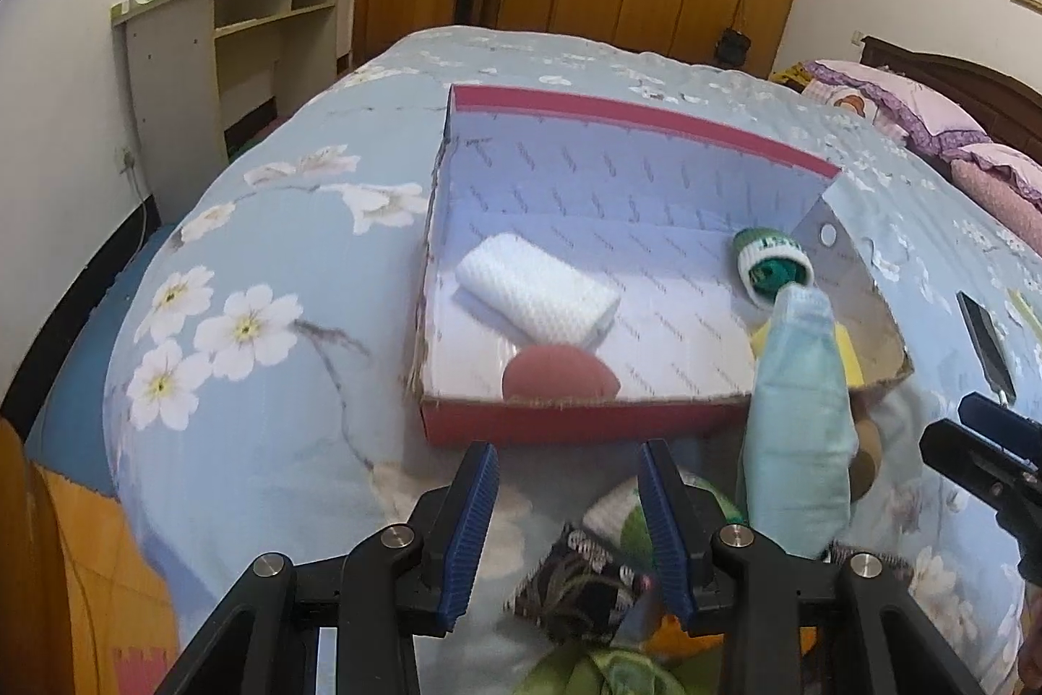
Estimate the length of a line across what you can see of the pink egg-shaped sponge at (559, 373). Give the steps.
Actual size ≈ 4.8 cm
Edges: (504, 373), (613, 373)
Apparent size = 613 - 504 = 109 px
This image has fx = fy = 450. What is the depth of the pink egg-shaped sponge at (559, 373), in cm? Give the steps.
Distance = focal length · actual size / apparent size = 450 · 4.8 / 109 = 19.8 cm
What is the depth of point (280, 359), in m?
0.186
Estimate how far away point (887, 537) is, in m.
0.201
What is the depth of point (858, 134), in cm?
96.9
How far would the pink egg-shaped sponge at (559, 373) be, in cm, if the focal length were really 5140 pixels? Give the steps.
Distance = focal length · actual size / apparent size = 5140 · 4.8 / 109 = 226.3 cm
